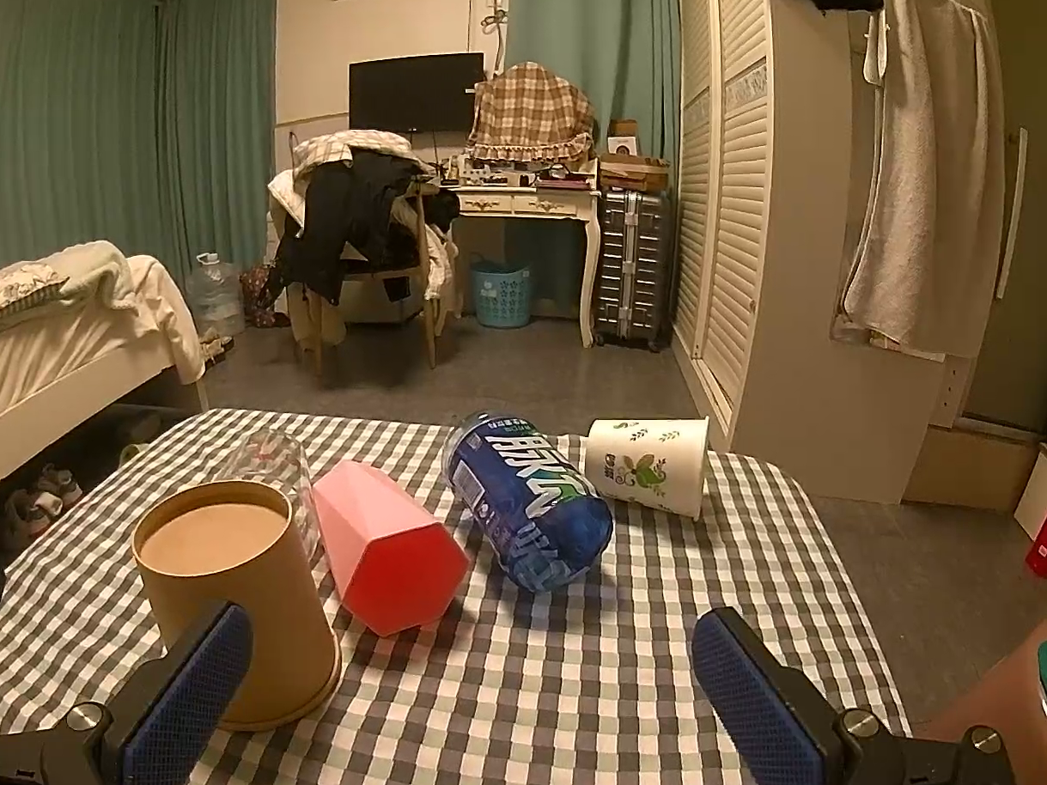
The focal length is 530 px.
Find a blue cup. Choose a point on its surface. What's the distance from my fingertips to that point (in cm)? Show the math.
Where the fingertips would meet: pixel (479, 599), depth ≈ 12.9 cm
Blue cup: pixel (527, 513), depth ≈ 26.1 cm
Ahead = object depth - fingertip depth = 26.1 - 12.9 = 13.2 cm
Right of the fingertips ≈ 2.5 cm
Down from the fingertips ≈ -0.7 cm
Straight-line distance = √(ahead² + right² + down²) = √(13.2² + 2.5² + (-0.7)²) = 13.5 cm
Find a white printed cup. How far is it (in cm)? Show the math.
Position in the image: (648, 465)
Edges: (640, 504), (647, 419)
Size in the image = √((647 - 640)² + (504 - 419)²) = 85 px
Physical size ≈ 5.7 cm
Depth = focal length · physical size / size in the image = 530 · 5.7 / 85 = 35.5 cm
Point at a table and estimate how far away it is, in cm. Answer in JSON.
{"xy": [562, 736], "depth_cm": 20.8}
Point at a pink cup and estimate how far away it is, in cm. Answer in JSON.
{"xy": [390, 556], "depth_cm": 24.2}
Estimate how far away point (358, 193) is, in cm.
146.3
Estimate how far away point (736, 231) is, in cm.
141.6
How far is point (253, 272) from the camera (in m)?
2.681
